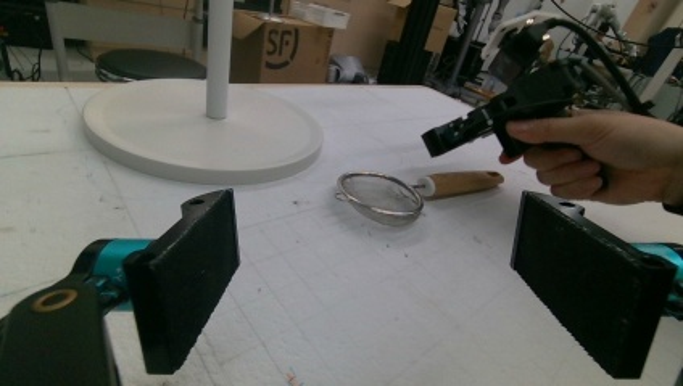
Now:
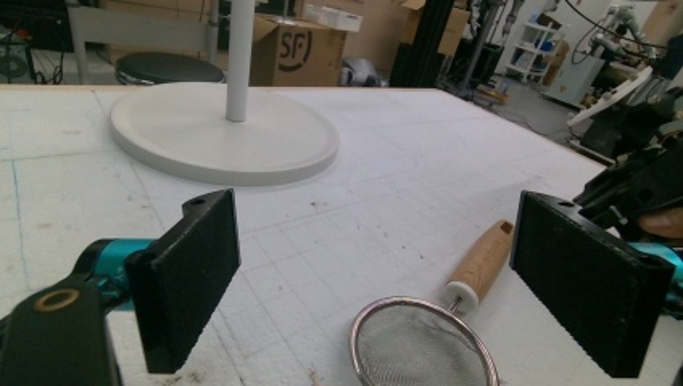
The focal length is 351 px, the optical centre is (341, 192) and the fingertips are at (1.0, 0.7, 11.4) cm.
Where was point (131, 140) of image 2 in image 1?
[105, 139]
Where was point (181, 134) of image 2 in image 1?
[158, 132]
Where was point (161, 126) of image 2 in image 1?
[137, 124]
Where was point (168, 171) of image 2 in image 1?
[144, 170]
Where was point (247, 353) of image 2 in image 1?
[222, 359]
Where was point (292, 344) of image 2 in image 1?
[270, 349]
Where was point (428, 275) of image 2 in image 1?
[412, 274]
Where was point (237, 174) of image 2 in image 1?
[217, 173]
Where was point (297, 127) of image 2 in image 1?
[279, 125]
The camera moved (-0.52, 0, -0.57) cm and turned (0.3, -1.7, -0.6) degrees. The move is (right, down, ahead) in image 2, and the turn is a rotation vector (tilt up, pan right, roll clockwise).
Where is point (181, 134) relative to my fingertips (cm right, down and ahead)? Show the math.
In image 1: (158, 132)
Lens distortion: small
Without the rotation = (158, 132) rotated by (-0.3, 1.7, 0.6) degrees = (172, 133)
Shift in x = 172 - 181 = -9 px, too small to triangulate
Depth ~ 29.5 cm
Right of the camera ~ -13.6 cm
Down from the camera ~ -5.0 cm
Offset = (right, down, depth) - fingertips = (-13.6, -5.0, 29.5) - (1.0, 0.7, 11.4) = (-14.6, -5.7, 18.1) cm
Is that point where the fingertips would close? no
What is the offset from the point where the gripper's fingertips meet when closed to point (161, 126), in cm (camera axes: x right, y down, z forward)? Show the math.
In image 1: (137, 124)
Lens distortion: small
Without the rotation = (137, 124) rotated by (-0.3, 1.7, 0.6) degrees = (152, 125)
Shift in x = 152 - 161 = -9 px, too small to triangulate
Depth ~ 29.8 cm
Right of the camera ~ -15.4 cm
Down from the camera ~ -5.7 cm
Offset = (right, down, depth) - fingertips = (-15.4, -5.7, 29.8) - (1.0, 0.7, 11.4) = (-16.4, -6.4, 18.4) cm
Is that point where the fingertips would close? no
